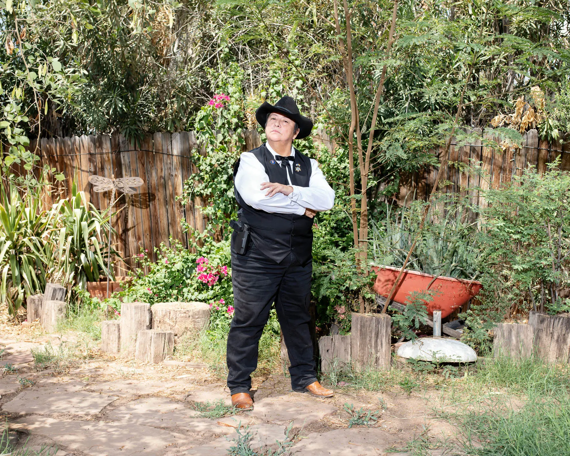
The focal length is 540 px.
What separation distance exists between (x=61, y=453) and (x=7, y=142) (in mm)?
6012

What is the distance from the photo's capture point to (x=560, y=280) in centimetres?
416

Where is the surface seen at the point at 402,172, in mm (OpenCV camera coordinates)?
(1262, -591, 5730)

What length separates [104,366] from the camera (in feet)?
14.5

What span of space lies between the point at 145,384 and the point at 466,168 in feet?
9.63

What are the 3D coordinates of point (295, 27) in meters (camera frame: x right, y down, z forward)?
(0.07, -1.34, 3.57)

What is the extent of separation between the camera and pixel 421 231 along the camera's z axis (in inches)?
157

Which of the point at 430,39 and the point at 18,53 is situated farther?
the point at 18,53

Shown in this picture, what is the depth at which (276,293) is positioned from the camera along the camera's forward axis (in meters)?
3.64

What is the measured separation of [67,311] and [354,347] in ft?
10.6

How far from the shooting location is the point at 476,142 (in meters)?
5.42

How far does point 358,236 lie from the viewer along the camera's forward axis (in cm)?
434

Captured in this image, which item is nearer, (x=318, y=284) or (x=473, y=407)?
(x=473, y=407)

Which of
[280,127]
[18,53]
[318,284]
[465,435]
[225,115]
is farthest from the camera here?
[18,53]

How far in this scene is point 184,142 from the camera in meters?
6.12

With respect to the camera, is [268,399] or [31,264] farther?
[31,264]

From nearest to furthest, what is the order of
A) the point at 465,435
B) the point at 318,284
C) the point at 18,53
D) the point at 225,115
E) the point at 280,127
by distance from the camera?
the point at 465,435
the point at 280,127
the point at 318,284
the point at 225,115
the point at 18,53

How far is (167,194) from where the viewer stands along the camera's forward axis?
6277 mm

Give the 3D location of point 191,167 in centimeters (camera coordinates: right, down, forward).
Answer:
(-107, -69, 613)

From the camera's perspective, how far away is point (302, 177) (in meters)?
3.59

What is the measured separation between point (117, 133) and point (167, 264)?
6.65ft

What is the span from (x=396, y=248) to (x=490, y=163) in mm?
1805

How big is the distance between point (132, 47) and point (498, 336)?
569 cm
